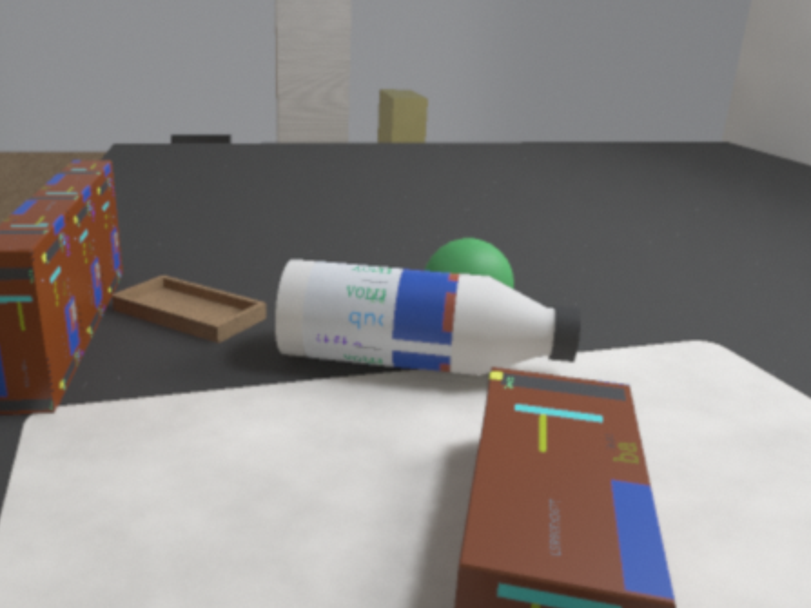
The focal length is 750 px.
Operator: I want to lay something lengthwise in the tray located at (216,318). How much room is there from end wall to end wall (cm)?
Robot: 8.5 centimetres
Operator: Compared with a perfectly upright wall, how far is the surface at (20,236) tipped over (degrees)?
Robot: 90°
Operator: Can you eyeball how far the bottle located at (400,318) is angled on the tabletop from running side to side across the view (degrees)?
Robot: 7°
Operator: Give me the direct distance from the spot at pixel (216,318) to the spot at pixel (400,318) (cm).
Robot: 13.9 centimetres
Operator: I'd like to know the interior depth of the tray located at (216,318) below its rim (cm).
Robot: 0.8 centimetres
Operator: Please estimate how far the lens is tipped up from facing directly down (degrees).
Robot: 68°
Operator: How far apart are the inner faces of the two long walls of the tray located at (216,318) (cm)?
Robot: 4.0 centimetres
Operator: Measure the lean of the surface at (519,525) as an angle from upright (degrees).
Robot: 90°
